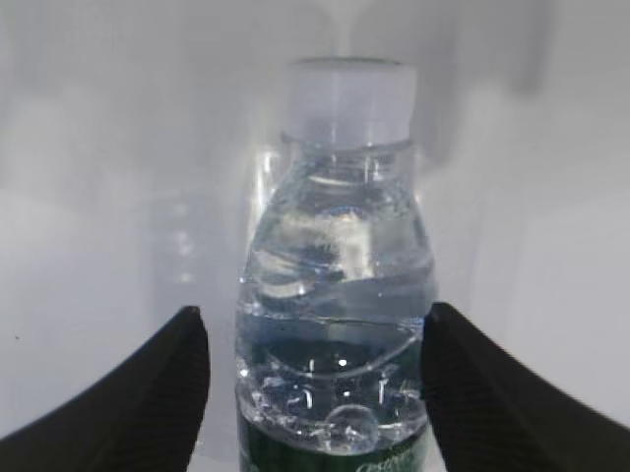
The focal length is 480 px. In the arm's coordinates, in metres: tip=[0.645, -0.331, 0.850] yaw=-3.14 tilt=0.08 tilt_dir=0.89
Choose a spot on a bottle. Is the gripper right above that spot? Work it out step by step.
Bottle: at (333, 400)
Spot straight below the gripper: (317, 224)
Gap right in the image ≈ 0.006 m
Gap up in the image ≈ -0.020 m
Image right, in the arm's axes = (cos(yaw), sin(yaw)) = (cos(-3.14), sin(-3.14)) = (-1.000, -0.002)
Image up, in the arm's axes = (-sin(yaw), cos(yaw)) = (0.002, -1.000)
Move = gap right * image right + gap up * image up = 0.006 * (-1.000, -0.002) + (-0.020) * (0.002, -1.000) = (-0.006, 0.020) m
New position = tip + move = (0.645, -0.331) + (-0.006, 0.020) = (0.639, -0.311) m
Length of the move = sqrt((-0.006)^2 + 0.020^2) = 0.021 m
Lined up (within 0.02 m)? 0.021 >= 0.02, so no
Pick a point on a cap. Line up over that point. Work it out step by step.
Cap: at (348, 103)
Spot straight below the gripper: (317, 224)
Gap right in the image ≈ 0.009 m
Gap up in the image ≈ 0.042 m
Image right, in the arm's axes = (cos(yaw), sin(yaw)) = (cos(-3.14), sin(-3.14)) = (-1.000, -0.002)
Image up, in the arm's axes = (-sin(yaw), cos(yaw)) = (0.002, -1.000)
Move = gap right * image right + gap up * image up = 0.009 * (-1.000, -0.002) + 0.042 * (0.002, -1.000) = (-0.009, -0.042) m
New position = tip + move = (0.645, -0.331) + (-0.009, -0.042) = (0.636, -0.373) m
Length of the move = sqrt((-0.009)^2 + (-0.042)^2) = 0.043 m
Lined up already (within 0.02 m)? 0.043 >= 0.02, so no
